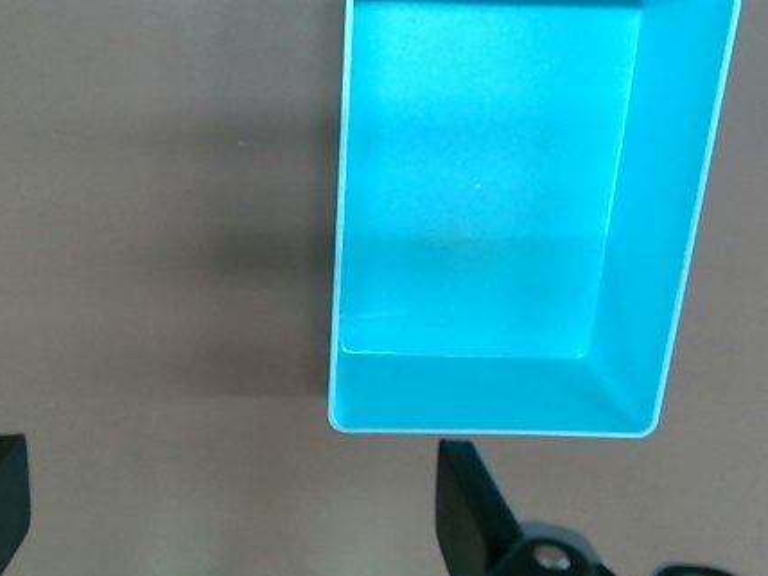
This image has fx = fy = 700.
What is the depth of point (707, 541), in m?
0.653
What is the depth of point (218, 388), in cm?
61.1
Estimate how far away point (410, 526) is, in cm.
65.1
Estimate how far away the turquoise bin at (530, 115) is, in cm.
49.6
